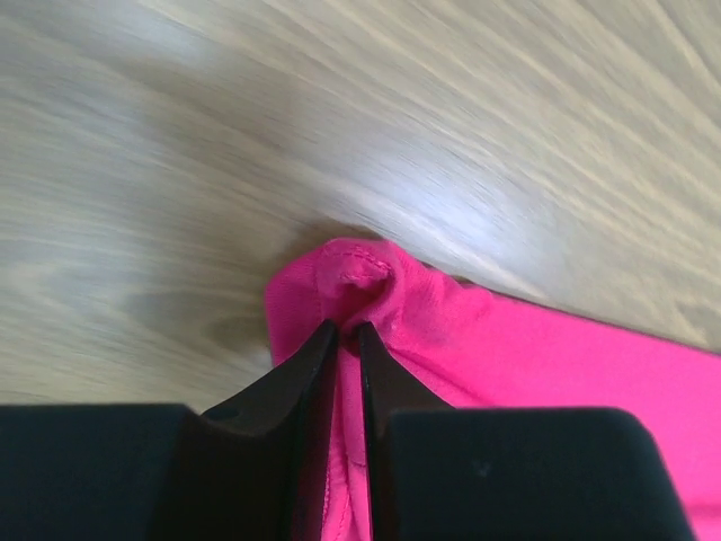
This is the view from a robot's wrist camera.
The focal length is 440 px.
How far is the spot at pixel (457, 78) from where the picture was taken?
Maybe 13.8 cm.

Depth of the shirt seen at (349, 281) from the viewer?
About 14.4 cm from the camera.

The spot at pixel (391, 91) nearer to the lens than the spot at pixel (650, 365)? Return a boolean.
True

